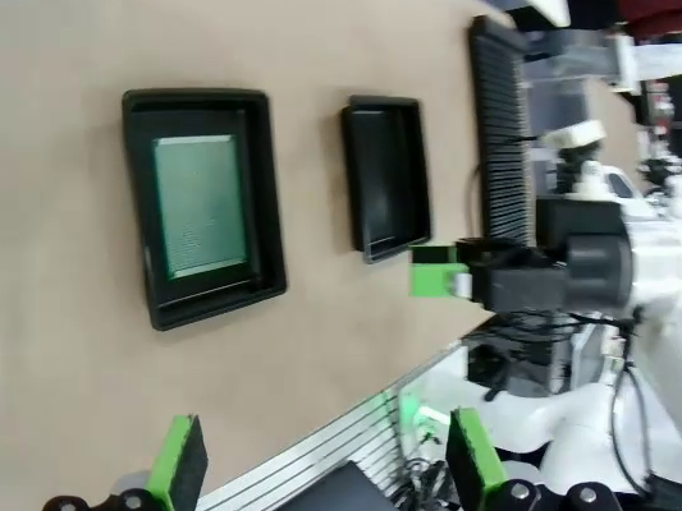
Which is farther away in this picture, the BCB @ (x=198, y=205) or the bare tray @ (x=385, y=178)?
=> The bare tray is further away.
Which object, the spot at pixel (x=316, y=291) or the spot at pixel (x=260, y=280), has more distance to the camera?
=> It would be the spot at pixel (x=316, y=291).
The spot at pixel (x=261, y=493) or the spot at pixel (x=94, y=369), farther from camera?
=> The spot at pixel (x=261, y=493) is deeper.
